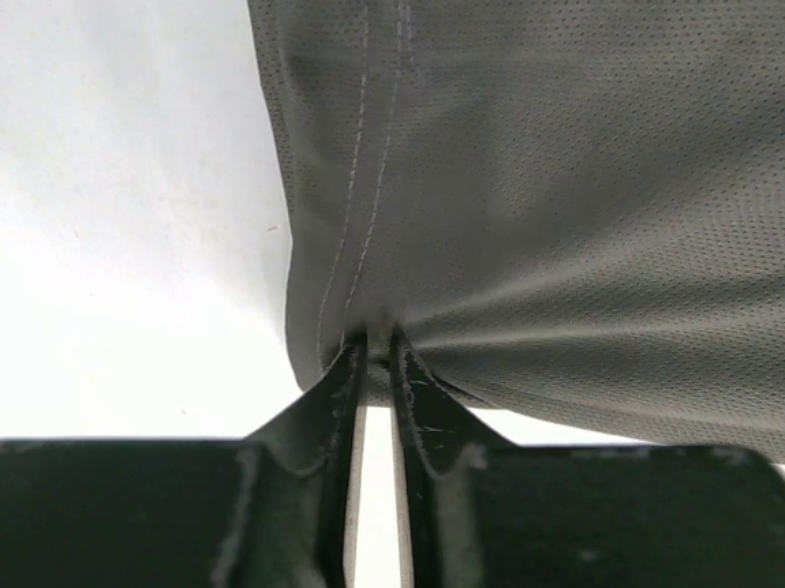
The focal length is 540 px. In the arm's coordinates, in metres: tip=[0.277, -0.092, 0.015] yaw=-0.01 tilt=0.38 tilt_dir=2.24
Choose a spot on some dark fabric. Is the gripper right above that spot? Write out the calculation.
Dark fabric: pixel (546, 156)
Going straight down, the gripper lands at: (377, 345)
Offset right in the picture ~ 0.037 m
Offset up in the picture ~ 0.058 m
Picture right, in the arm's axes = (cos(yaw), sin(yaw)) = (cos(-0.01), sin(-0.01)) = (1.000, -0.010)
Picture up, in the arm's axes = (-sin(yaw), cos(yaw)) = (0.010, 1.000)
Move = offset right * picture right + offset up * picture up = 0.037 * (1.000, -0.010) + 0.058 * (0.010, 1.000) = (0.038, 0.058) m
Target = tip + move = (0.277, -0.092) + (0.038, 0.058) = (0.315, -0.034) m
Distance to move = sqrt(0.038**2 + 0.058**2) = 0.069 m
Lined up (within 0.02 m)? 0.069 >= 0.02, so no
